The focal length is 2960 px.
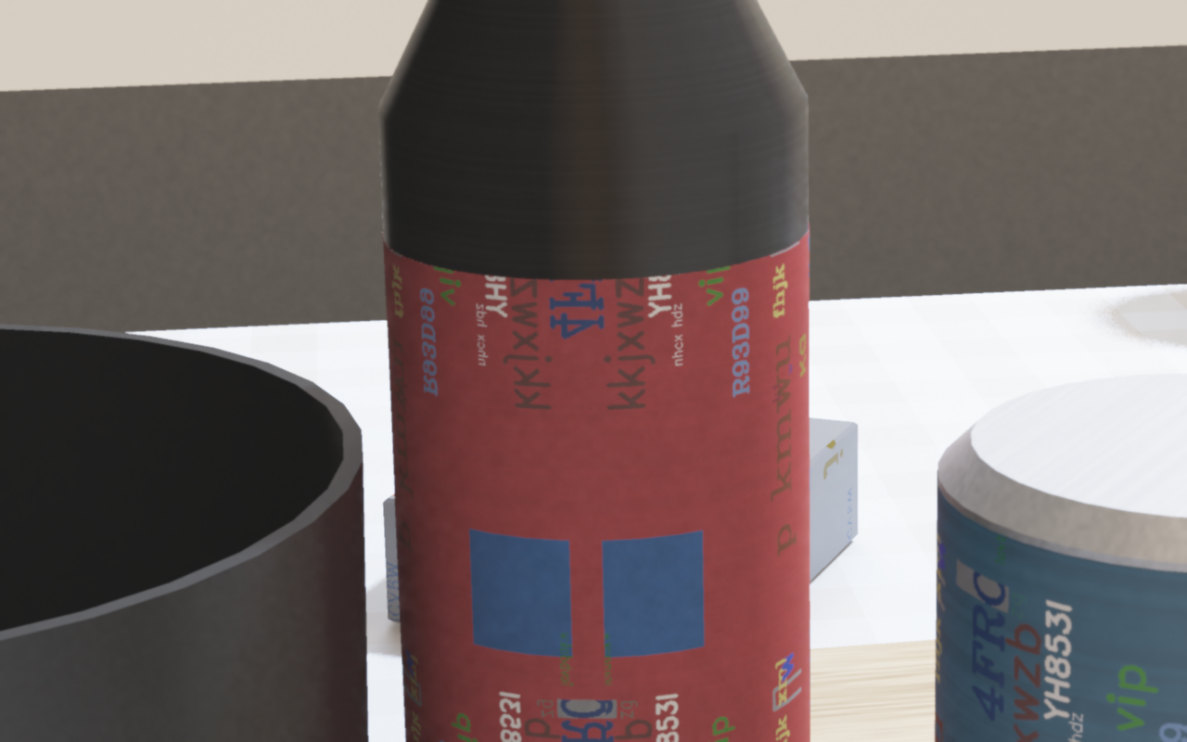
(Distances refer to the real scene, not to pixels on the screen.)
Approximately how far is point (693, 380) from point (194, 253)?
339.4cm

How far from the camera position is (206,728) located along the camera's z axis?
40.2cm

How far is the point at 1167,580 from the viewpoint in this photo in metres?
0.33

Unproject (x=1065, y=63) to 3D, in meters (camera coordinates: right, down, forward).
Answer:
(0.787, -0.513, 4.946)

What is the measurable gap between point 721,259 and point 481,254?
36mm

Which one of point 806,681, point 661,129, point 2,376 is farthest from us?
point 2,376

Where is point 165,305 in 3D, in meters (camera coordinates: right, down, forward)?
(-0.512, -0.078, 3.544)

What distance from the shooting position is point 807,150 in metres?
0.46

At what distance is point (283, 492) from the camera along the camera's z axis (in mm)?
495

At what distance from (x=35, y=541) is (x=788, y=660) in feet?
0.48

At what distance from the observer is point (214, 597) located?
0.40 meters

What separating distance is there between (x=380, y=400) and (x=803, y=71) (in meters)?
4.17

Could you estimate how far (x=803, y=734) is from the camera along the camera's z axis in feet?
1.58

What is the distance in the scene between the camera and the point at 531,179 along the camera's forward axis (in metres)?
0.43

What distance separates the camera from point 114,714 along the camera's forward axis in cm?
38.9

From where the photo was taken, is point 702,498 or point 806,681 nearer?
point 702,498

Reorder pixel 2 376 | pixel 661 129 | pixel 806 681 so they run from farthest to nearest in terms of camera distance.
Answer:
pixel 2 376 > pixel 806 681 > pixel 661 129

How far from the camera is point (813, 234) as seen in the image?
381.8cm

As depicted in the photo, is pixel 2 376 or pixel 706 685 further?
pixel 2 376

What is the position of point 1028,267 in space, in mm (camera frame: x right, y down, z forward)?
(532, -126, 3624)

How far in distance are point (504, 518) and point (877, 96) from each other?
4301mm
